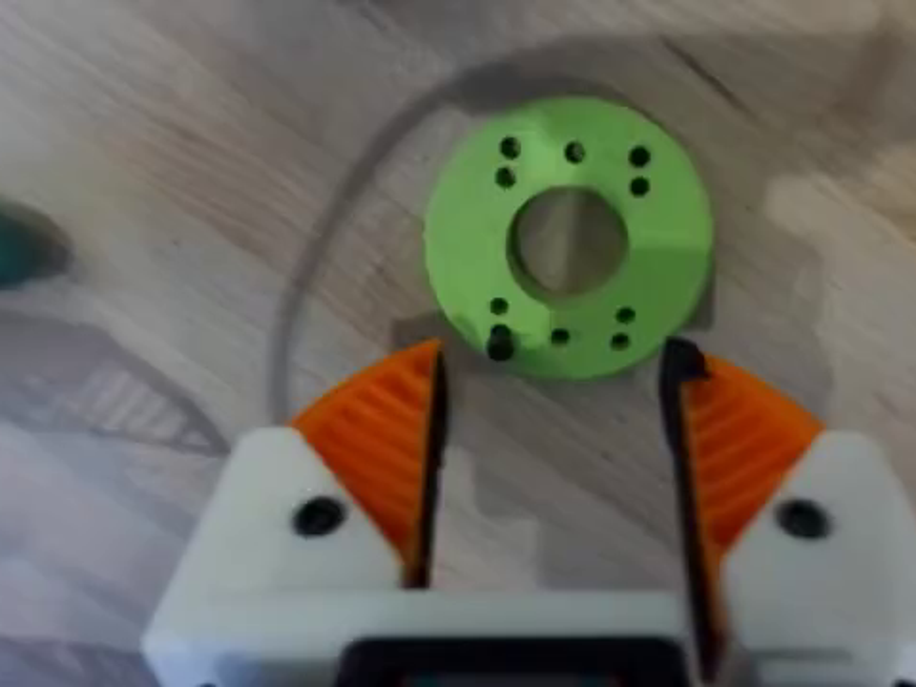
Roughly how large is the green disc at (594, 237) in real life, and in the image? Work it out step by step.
Actual span ~ 8.6 cm
Endpoints: (426, 237), (710, 237)
Span in the image = 710 - 426 = 284 px
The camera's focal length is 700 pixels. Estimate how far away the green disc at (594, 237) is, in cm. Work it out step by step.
Depth = focal length * actual span / span in the image = 700 * 8.6 / 284 = 21.2 cm
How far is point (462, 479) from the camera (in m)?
0.257
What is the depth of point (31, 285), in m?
0.241
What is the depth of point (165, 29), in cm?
21.7
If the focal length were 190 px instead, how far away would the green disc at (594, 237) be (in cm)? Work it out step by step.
Depth = focal length * actual span / span in the image = 190 * 8.6 / 284 = 5.8 cm
